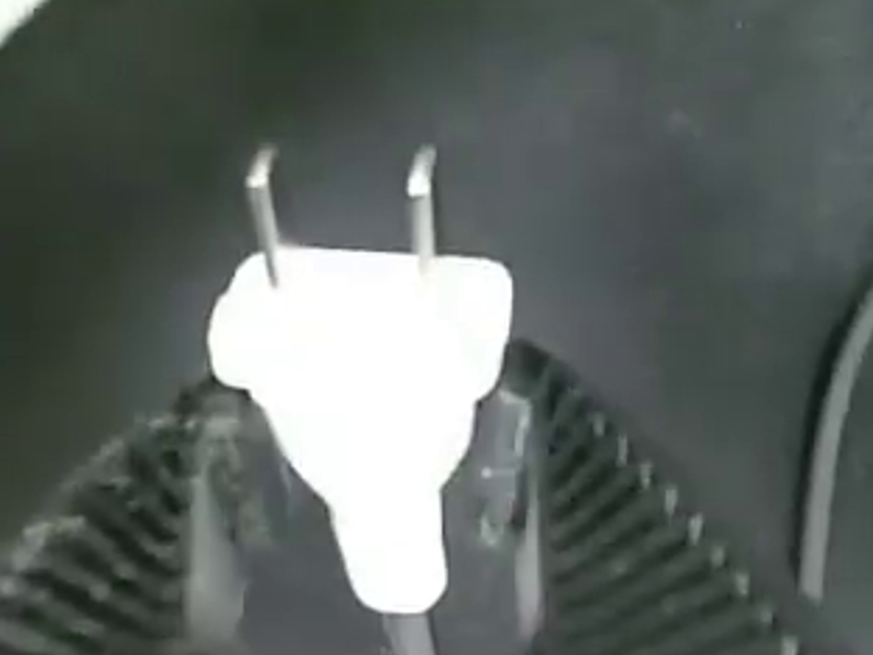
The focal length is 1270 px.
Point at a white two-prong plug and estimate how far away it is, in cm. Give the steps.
Position in the image: (365, 351)
Opposite edges: (211, 331), (479, 400)
Span in the image = sqrt((479 - 211)^2 + (400 - 331)^2) = 277 px
Real span ≈ 2.9 cm
Distance from the camera = focal length * real span / span in the image = 1270 * 2.9 / 277 = 13.3 cm
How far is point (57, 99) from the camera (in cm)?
18.4
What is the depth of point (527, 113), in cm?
18.6
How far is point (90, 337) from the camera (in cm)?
19.6
